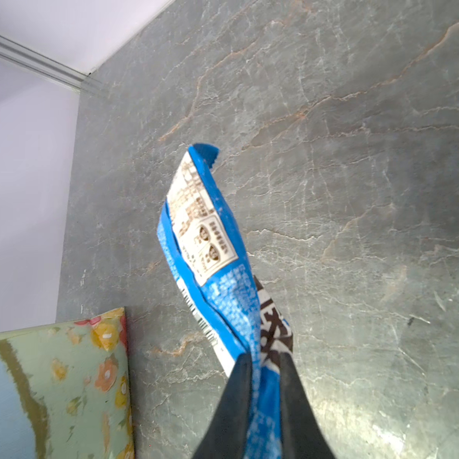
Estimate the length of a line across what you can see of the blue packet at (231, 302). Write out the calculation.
True span ~ 3.0 cm
Edge pixels: (195, 317), (265, 290)
Span in pixels = sqrt((265 - 195)**2 + (317 - 290)**2) = 75 px
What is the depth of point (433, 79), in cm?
16.4
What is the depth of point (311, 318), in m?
0.199
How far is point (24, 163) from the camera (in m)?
0.582
